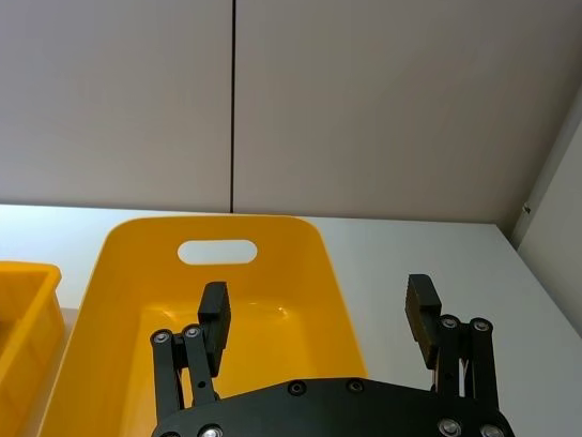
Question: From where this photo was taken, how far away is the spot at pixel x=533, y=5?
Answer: 0.470 metres

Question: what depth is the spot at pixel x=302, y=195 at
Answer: 0.632 metres

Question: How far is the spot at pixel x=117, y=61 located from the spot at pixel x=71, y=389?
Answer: 0.364 metres

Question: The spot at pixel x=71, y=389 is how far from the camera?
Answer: 0.279 metres

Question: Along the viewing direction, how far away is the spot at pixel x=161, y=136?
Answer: 0.555 metres

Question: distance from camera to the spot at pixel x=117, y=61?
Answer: 0.488 metres

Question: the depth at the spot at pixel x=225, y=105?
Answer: 0.533 metres

